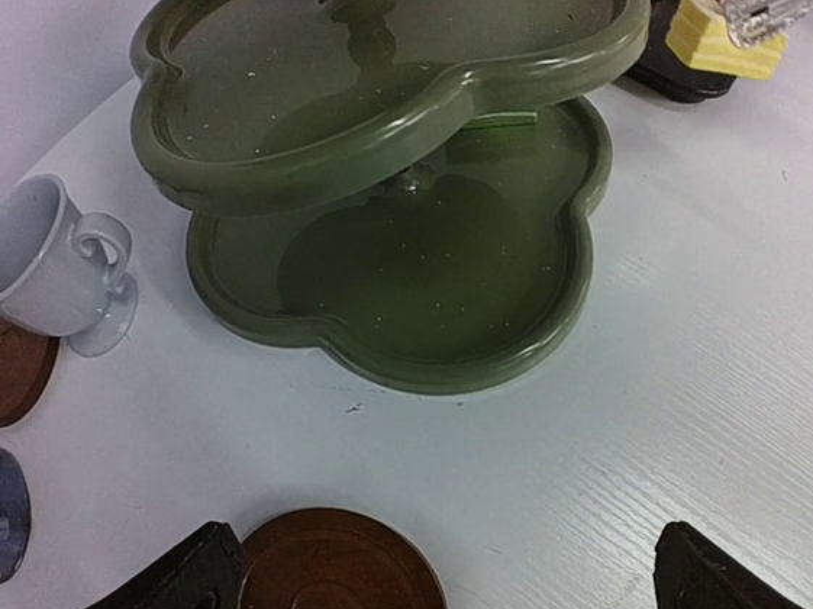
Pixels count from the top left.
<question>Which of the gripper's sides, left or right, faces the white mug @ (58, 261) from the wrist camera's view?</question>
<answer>Left</answer>
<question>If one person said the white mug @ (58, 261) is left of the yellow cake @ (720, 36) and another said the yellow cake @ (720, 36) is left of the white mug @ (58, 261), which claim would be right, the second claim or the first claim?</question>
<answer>The first claim</answer>
